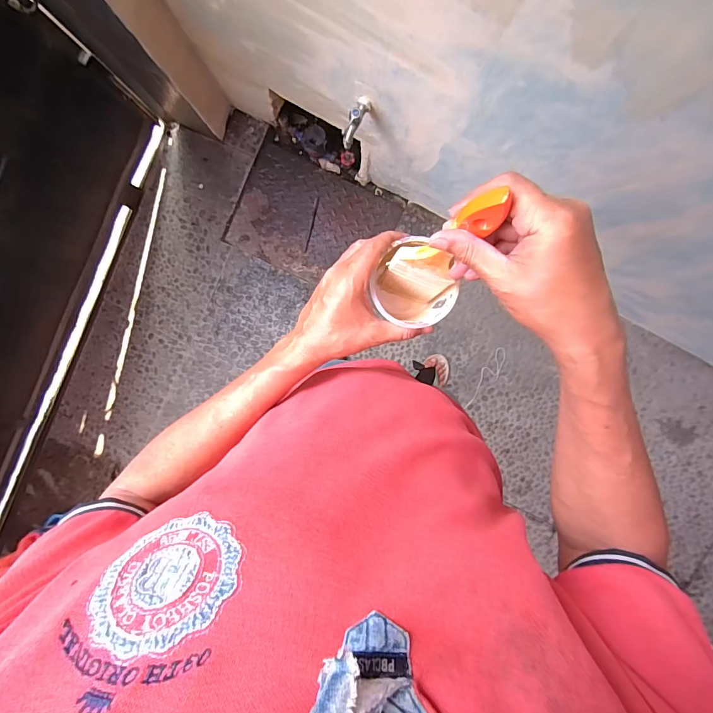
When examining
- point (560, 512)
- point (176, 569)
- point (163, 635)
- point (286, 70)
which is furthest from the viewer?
point (286, 70)

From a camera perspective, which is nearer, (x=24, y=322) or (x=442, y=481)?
(x=442, y=481)

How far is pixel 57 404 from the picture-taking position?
61.88 inches

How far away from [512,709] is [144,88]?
64.92 inches

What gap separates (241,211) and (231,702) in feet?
4.771

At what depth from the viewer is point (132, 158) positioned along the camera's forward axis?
140.0 centimetres

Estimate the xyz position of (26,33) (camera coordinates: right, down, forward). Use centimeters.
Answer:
(-74.8, -73.4, 89.6)

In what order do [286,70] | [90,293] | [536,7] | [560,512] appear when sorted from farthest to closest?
[90,293], [286,70], [536,7], [560,512]

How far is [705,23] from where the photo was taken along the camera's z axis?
411mm

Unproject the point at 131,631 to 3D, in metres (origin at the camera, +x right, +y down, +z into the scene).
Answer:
(-0.098, 0.120, 0.172)

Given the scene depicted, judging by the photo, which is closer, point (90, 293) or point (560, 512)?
point (560, 512)

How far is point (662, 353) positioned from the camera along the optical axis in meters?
1.335

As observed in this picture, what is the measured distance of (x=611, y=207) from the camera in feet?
2.600

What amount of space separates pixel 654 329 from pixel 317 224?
121.1 centimetres

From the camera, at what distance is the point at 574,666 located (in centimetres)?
19.9

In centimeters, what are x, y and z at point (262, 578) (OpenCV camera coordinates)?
(-4.5, 10.7, 19.0)

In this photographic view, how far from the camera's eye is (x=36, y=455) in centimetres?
160.7

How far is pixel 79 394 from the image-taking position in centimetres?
154.9

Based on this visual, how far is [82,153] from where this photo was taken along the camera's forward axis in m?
1.202

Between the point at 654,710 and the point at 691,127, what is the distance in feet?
2.150

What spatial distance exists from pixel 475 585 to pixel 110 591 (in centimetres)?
18.2

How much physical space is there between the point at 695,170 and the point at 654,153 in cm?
6.5

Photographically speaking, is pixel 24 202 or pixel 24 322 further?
pixel 24 322
